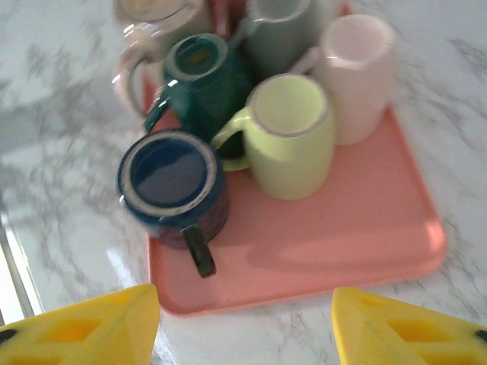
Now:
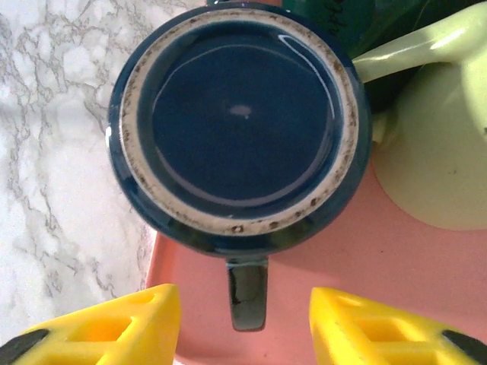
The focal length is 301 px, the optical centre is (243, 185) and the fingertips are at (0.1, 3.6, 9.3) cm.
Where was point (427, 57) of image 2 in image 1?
[233, 130]
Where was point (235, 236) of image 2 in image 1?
[178, 214]
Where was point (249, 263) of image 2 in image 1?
[190, 225]
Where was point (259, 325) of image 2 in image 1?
[211, 268]
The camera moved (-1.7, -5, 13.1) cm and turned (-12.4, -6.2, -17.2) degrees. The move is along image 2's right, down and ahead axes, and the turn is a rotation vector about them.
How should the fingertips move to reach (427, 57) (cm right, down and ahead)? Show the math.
In image 1: (233, 130)
Lens distortion: small
Corrected for the turn = (233, 130) rotated by (12.4, 6.2, 17.2) degrees = (294, 64)
Shift in x = 294 - 427 = -133 px
Pixels from centre = 294 - 243 = 51 px
Depth = (focal length * move right - pixels from centre * move ahead) / shift = (301 * (-1.7) - 51 * 13.1) / (-133) = (-511.7 - 668.1) / (-133) = -1179.8 / (-133) = 8.9 cm
Right of the camera = (x - centre x) * depth / focal length = (427 - 243) * 8.9 / 301 = 5.4 cm
Down from the camera = (y - centre y) * depth / focal length = (57 - 185) * 8.9 / 301 = -3.8 cm
From the fingertips = (right, down, depth) - fingertips = (5.4, -3.8, 8.9) - (0.1, 3.6, 9.3) = (5.3, -7.4, -0.4) cm
Between the fingers? no
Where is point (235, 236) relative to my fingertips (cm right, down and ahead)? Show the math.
In image 1: (178, 214)
Lens distortion: small
Corrected for the turn = (178, 214) rotated by (12.4, 6.2, 17.2) degrees = (215, 134)
Shift in y = 134 - 236 = -102 px
Pixels from centre = 134 - 185 = -51 px
Depth = (focal length * move down - pixels from centre * move ahead) / shift = (301 * (-5) - (-51) * 13.1) / (-102) = (-1505 - (-668.1)) / (-102) = -836.9 / (-102) = 8.2 cm
Right of the camera = (x - centre x) * depth / focal length = (235 - 243) * 8.2 / 301 = -0.2 cm
Down from the camera = (y - centre y) * depth / focal length = (236 - 185) * 8.2 / 301 = 1.4 cm
From the fingertips = (right, down, depth) - fingertips = (-0.2, 1.4, 8.2) - (0.1, 3.6, 9.3) = (-0.3, -2.2, -1.1) cm
Between the fingers? no
